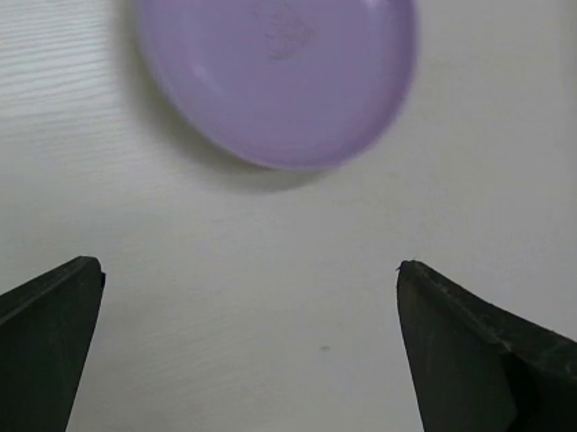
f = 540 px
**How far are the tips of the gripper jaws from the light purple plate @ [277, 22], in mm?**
251 millimeters

